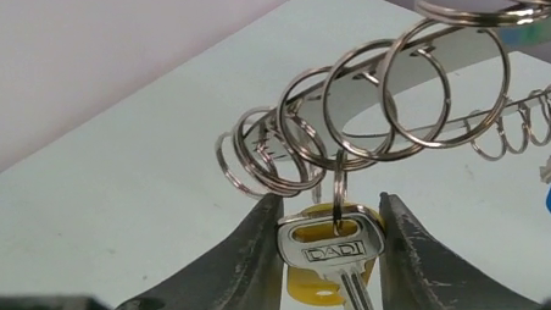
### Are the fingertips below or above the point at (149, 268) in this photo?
above

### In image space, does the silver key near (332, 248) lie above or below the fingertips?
below

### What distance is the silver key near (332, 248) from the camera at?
124 millimetres

